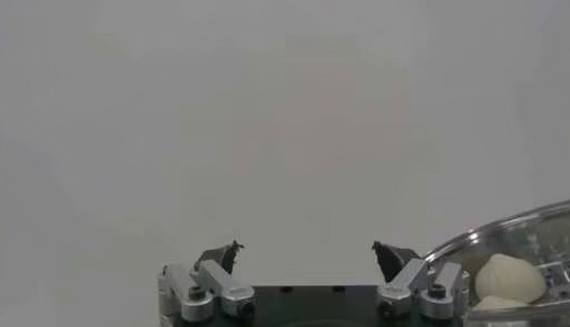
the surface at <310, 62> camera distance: 24 inches.
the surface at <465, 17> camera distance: 26 inches.
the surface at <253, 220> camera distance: 23 inches.
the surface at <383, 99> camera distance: 25 inches.
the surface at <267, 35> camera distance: 24 inches.
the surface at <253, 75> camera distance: 24 inches.
